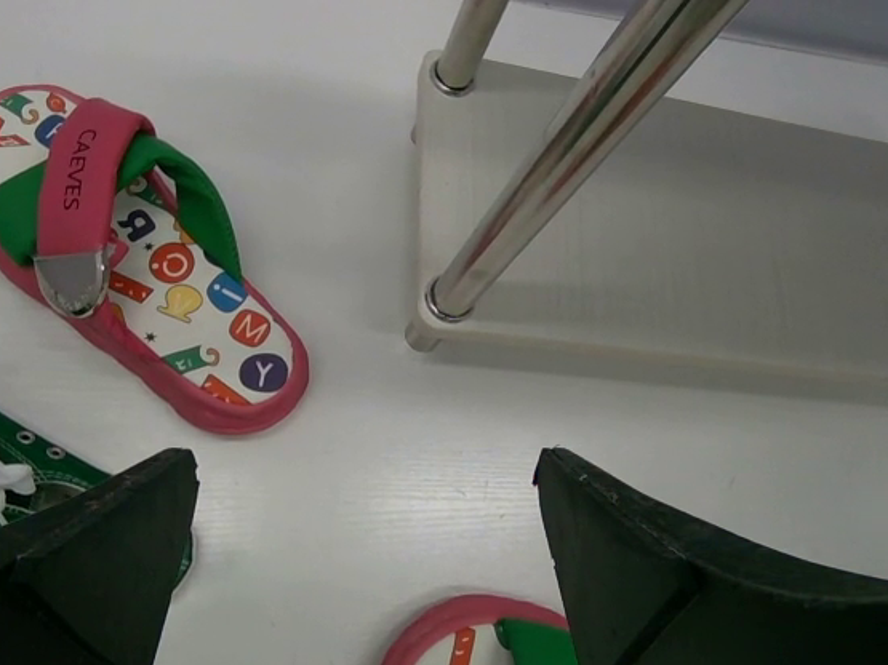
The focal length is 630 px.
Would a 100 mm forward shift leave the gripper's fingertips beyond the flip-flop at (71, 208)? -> no
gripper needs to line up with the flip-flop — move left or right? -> left
